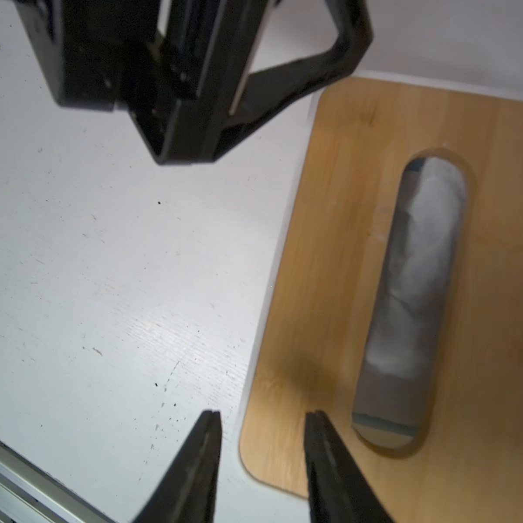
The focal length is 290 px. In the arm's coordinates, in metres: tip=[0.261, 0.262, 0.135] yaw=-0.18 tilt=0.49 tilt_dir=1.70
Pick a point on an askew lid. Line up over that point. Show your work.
Askew lid: at (514, 271)
Spot straight below the gripper: (270, 385)
Gap right in the image ≈ 0.096 m
Gap up in the image ≈ 0.047 m
Image right, in the arm's axes = (cos(yaw), sin(yaw)) = (cos(-0.18), sin(-0.18)) = (0.984, -0.179)
Image up, in the arm's axes = (-sin(yaw), cos(yaw)) = (0.179, 0.984)
Move = gap right * image right + gap up * image up = 0.096 * (0.984, -0.179) + 0.047 * (0.179, 0.984) = (0.103, 0.029) m
New position = tip + move = (0.261, 0.262) + (0.103, 0.029) = (0.364, 0.291) m
Distance to move = sqrt(0.103^2 + 0.029^2) = 0.107 m
Already lined up (within 0.02 m)? 0.107 >= 0.02, so no
